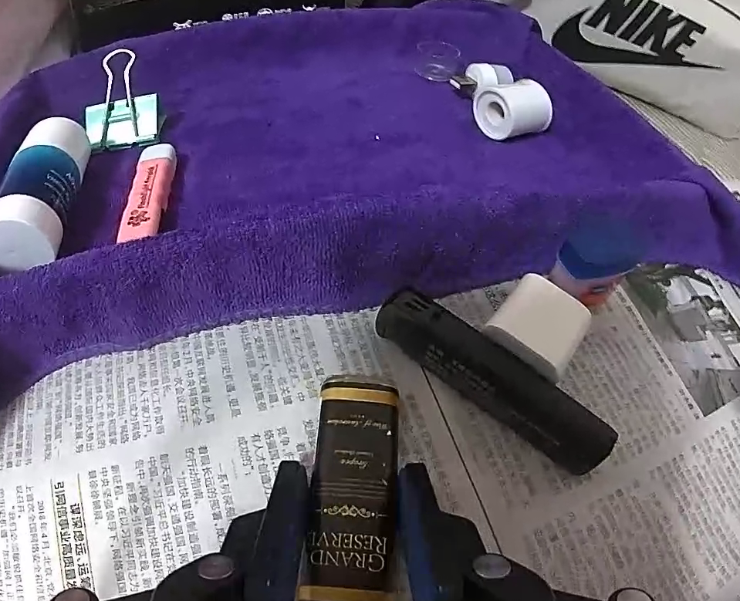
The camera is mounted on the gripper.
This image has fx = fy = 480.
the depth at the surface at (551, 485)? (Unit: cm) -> Around 12.4 cm.
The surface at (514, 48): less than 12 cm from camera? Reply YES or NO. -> NO
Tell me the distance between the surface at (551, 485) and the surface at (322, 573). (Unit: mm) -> 70 mm or so.
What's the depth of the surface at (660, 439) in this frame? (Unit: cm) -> The depth is 13.5 cm.
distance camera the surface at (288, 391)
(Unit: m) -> Somewhere near 0.138 m.
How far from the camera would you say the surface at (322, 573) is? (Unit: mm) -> That's 97 mm.
